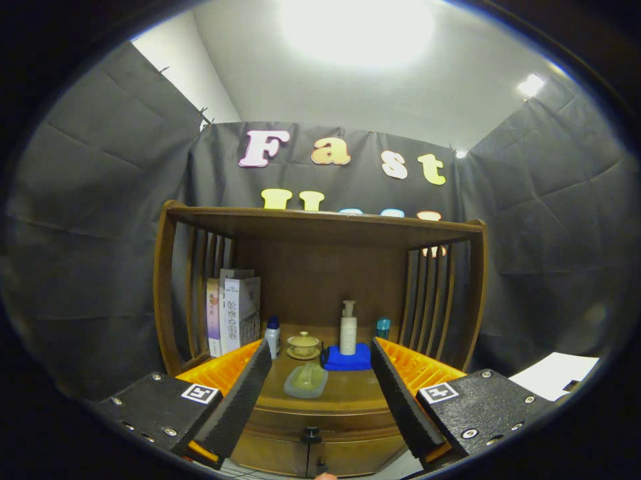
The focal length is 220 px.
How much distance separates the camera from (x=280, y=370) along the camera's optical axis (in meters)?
0.417

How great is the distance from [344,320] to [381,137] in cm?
139.0

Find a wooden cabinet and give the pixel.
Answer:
[315,266]

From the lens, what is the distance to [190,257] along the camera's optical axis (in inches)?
15.08

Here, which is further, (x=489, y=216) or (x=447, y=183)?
(x=447, y=183)

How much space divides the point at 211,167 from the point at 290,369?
3.874 feet

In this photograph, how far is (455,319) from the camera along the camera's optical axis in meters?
1.014

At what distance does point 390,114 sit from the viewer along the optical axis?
6.894 feet

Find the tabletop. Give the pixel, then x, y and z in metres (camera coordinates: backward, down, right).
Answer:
(348, 393), at (-0.328, 0.347, 0.055)

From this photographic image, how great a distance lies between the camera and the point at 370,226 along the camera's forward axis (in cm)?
32.8

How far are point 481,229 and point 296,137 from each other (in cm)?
125.7

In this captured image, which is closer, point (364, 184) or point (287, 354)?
point (287, 354)

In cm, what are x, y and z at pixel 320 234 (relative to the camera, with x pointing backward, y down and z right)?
(-45.1, -1.4, 0.1)

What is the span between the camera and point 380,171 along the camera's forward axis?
123.7cm

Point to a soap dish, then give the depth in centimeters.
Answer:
(306,381), 32.0 centimeters

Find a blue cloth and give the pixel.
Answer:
(346,360)

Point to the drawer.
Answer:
(320, 424)

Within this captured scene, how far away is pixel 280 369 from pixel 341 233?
0.387 m

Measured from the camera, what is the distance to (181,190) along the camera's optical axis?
0.992m

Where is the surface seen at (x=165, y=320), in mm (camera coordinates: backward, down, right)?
(-272, 150, -258)

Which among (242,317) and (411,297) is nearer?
(242,317)

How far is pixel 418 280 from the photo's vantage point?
52.7 centimetres
